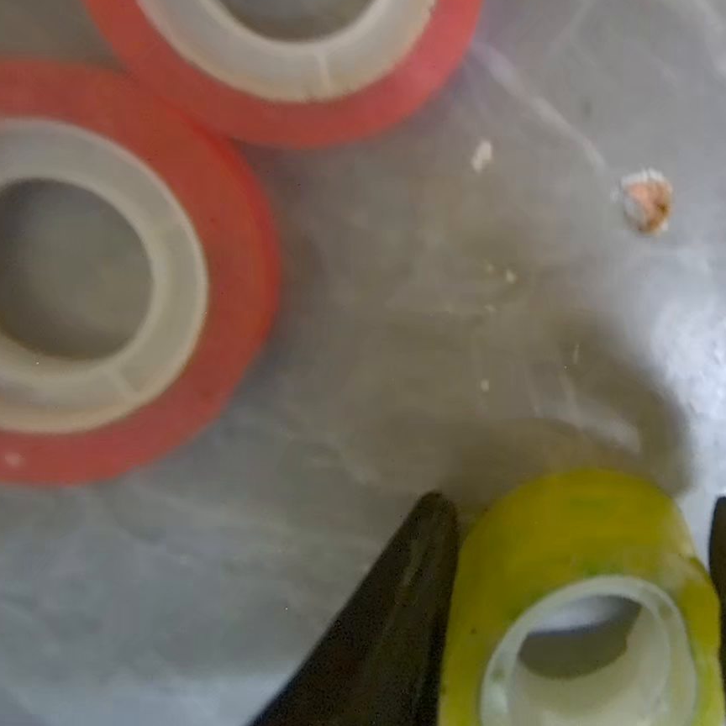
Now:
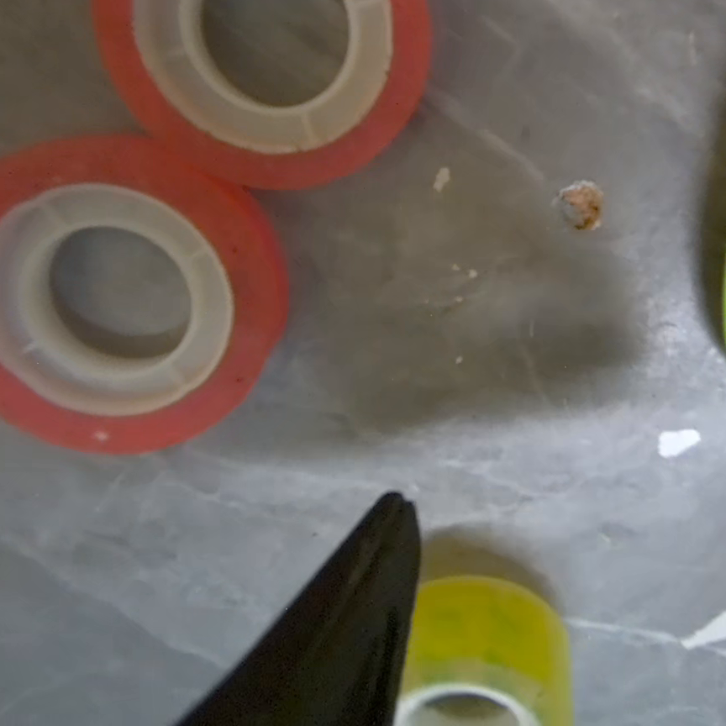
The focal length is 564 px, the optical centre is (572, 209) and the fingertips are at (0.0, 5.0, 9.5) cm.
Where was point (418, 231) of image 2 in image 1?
[447, 218]
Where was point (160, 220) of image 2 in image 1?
[122, 175]
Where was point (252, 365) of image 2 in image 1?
[225, 375]
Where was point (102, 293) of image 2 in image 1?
[36, 270]
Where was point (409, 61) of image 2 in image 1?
out of view
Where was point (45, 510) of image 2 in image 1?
out of view
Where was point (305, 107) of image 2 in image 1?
[323, 46]
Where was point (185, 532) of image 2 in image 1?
[115, 594]
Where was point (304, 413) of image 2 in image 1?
[285, 444]
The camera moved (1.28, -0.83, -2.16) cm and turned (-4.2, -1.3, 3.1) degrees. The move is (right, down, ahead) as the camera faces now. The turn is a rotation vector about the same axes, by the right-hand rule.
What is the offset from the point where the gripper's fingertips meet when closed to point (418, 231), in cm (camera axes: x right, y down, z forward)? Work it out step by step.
Same point in image 1: (447, 218)
Lens distortion: small
Corrected for the turn = (447, 218) rotated by (4.2, 1.3, -3.1) degrees = (460, 183)
Shift in y = 183 - 231 = -48 px
Pixels from centre = 183 - 209 = -26 px
Depth = (focal length * move down - pixels from centre * move ahead) / shift = (564 * (-0.83) - (-26) * (-2.16)) / (-48) = (-468.12 - 56.16) / (-48) = -524.28 / (-48) = 10.9 cm
Right of the camera = (x - centre x) * depth / focal length = (418 - 572) * 10.9 / 564 = -3.0 cm
Down from the camera = (y - centre y) * depth / focal length = (231 - 209) * 10.9 / 564 = 0.4 cm
Offset = (right, down, depth) - fingertips = (-3.0, 0.4, 10.9) - (0.0, 5.0, 9.5) = (-3.0, -4.6, 1.4) cm
Would closing now pinch that exact spot? no
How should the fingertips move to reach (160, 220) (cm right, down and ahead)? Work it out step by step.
Same point in image 1: (122, 175)
Lens distortion: small
Corrected for the turn = (122, 175) rotated by (4.2, 1.3, -3.1) degrees = (138, 158)
Shift in y = 158 - 220 = -62 px
Pixels from centre = 158 - 209 = -51 px
Depth = (focal length * move down - pixels from centre * move ahead) / shift = (564 * (-0.83) - (-51) * (-2.16)) / (-62) = (-468.12 - 110.16) / (-62) = -578.28 / (-62) = 9.3 cm
Right of the camera = (x - centre x) * depth / focal length = (160 - 572) * 9.3 / 564 = -6.8 cm
Down from the camera = (y - centre y) * depth / focal length = (220 - 209) * 9.3 / 564 = 0.2 cm
Offset = (right, down, depth) - fingertips = (-6.8, 0.2, 9.3) - (0.0, 5.0, 9.5) = (-6.8, -4.8, -0.2) cm
Would closing now pinch that exact spot? no
